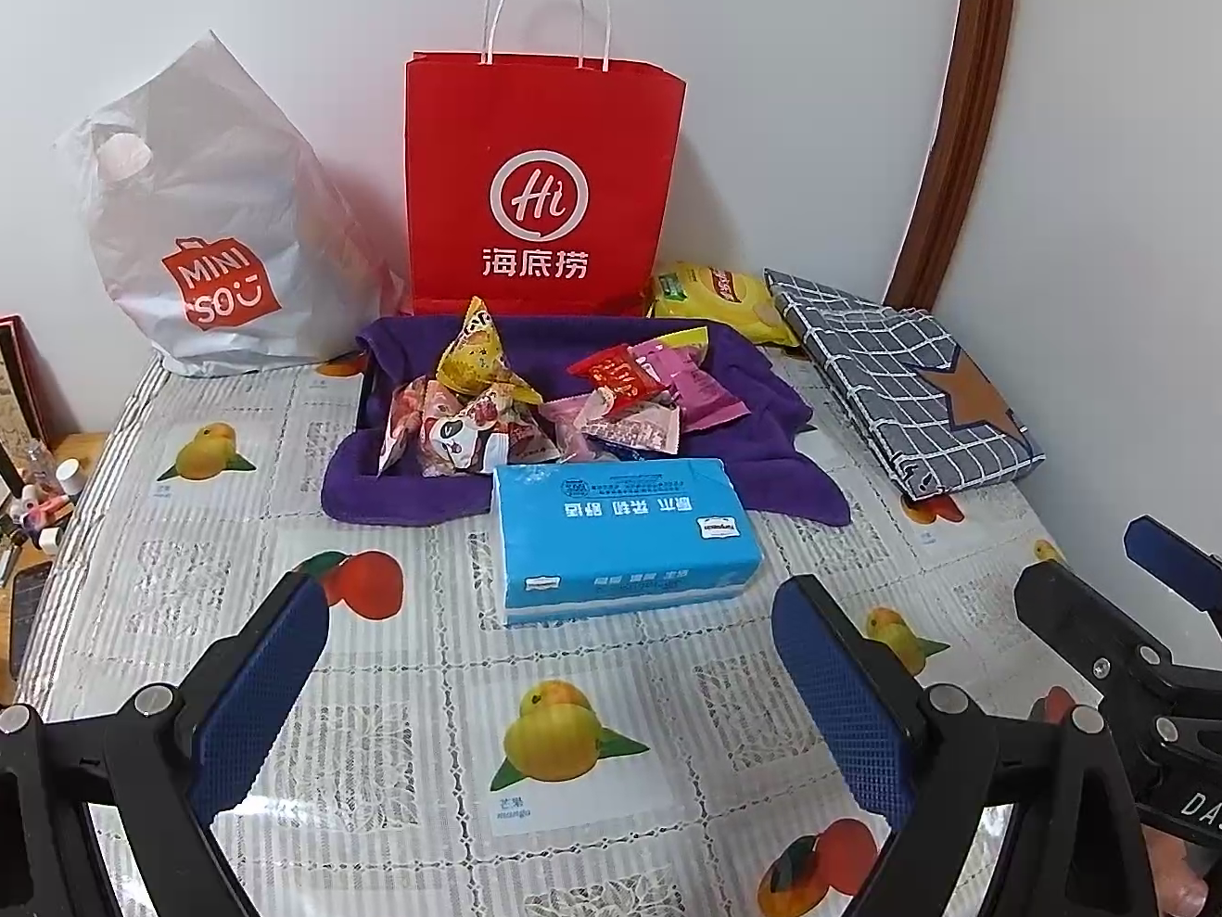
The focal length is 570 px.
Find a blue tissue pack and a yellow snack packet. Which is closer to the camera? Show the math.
Blue tissue pack: pixel (593, 540), depth ≈ 31.5 cm
Yellow snack packet: pixel (475, 364), depth ≈ 36.6 cm
Compare the depths: 31.5 < 36.6
Closer to the camera: blue tissue pack
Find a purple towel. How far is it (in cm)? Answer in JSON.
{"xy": [773, 477], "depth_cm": 40.5}
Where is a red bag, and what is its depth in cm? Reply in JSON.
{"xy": [537, 163], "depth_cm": 44.2}
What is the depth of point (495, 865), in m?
0.217
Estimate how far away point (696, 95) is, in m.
0.534
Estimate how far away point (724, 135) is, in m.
0.568
